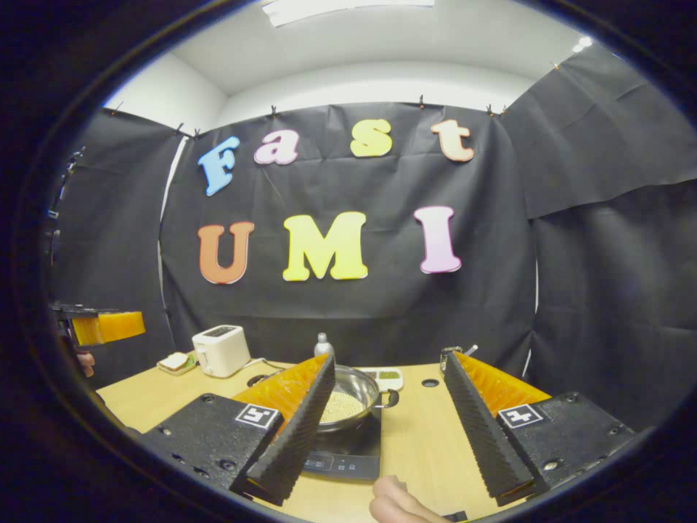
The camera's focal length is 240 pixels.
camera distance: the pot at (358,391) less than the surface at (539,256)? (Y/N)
Y.
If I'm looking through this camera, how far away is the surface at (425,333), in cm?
87.7
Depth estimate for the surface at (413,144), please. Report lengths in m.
1.003
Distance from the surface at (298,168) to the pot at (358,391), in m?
1.064
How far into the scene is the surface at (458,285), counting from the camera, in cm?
87.2
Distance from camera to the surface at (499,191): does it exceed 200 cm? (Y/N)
N.
